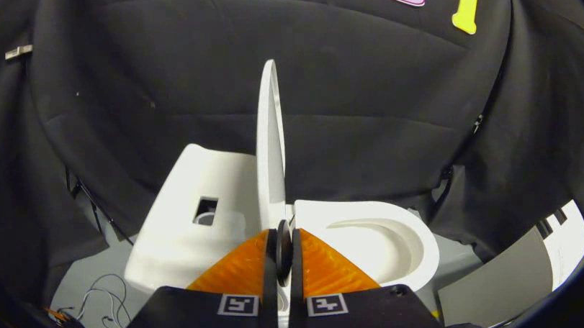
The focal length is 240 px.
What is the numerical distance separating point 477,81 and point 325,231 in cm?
94.2

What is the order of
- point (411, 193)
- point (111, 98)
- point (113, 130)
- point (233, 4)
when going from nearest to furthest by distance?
point (233, 4) < point (111, 98) < point (113, 130) < point (411, 193)

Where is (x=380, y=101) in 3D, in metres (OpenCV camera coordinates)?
(0.302, -0.235, 0.734)

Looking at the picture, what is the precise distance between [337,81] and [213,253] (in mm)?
614

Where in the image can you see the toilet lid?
(271, 142)

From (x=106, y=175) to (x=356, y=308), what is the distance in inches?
38.65

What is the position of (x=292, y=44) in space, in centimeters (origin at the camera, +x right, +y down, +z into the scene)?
(0.3, -37.0, 56.2)

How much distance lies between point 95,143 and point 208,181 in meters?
0.584

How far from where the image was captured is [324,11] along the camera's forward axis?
1.663 feet

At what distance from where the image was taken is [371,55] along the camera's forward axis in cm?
61.6

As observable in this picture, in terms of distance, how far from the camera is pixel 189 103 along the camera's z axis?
621mm

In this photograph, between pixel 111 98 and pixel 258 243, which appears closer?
pixel 258 243

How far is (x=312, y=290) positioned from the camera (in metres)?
0.085

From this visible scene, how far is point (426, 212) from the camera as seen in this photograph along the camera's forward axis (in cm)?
122.5

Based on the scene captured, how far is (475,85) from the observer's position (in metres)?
0.739

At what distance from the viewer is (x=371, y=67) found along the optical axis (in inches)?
25.41

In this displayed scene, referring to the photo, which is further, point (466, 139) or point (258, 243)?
point (466, 139)

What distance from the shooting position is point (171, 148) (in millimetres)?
712
